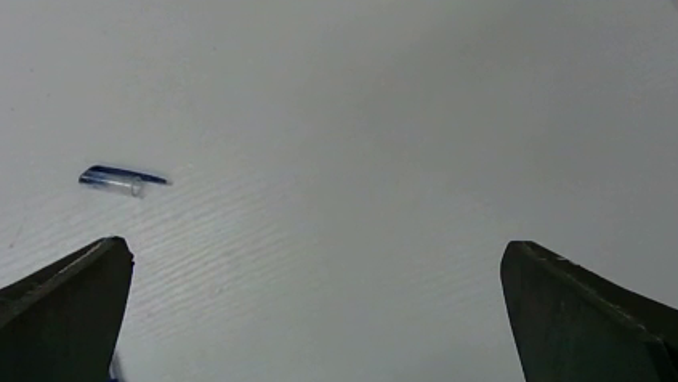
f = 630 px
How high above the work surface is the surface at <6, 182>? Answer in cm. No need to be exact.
0
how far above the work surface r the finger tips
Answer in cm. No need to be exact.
17
